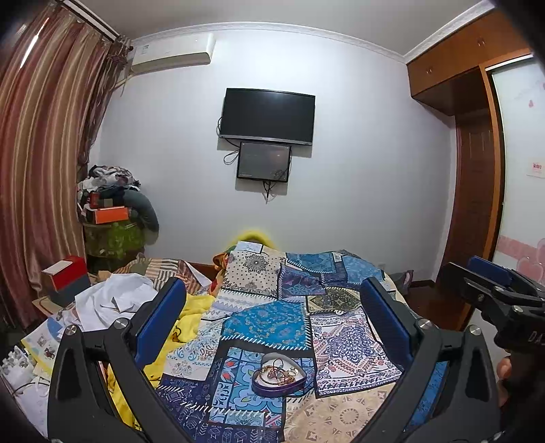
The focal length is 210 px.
Which of the surface at <363, 65> or the heart-shaped tin at <278, 377> is the shorter distance from the camera?
Answer:
The heart-shaped tin at <278, 377>
Which of the surface at <177, 241> or the surface at <313, 316> is the shorter distance from the camera?
Answer:
The surface at <313, 316>
Which of the surface at <357, 197> or the surface at <207, 334> is the shorter distance from the camera?
Answer:
The surface at <207, 334>
Estimate the true distance between the surface at <207, 334> and the heart-shaped tin at <278, 377>. Use metres.
Answer:
0.21 m
How far is the surface at <356, 135> from where the picture was taken? Use metres.
Answer:
1.62 m
What's the 3D distance the surface at <177, 241> to the surface at <356, 135>? Use metres.
Answer:
1.83 m
what is distance of the surface at <309, 119> to the camera
Use metres.
Answer:
1.53 m
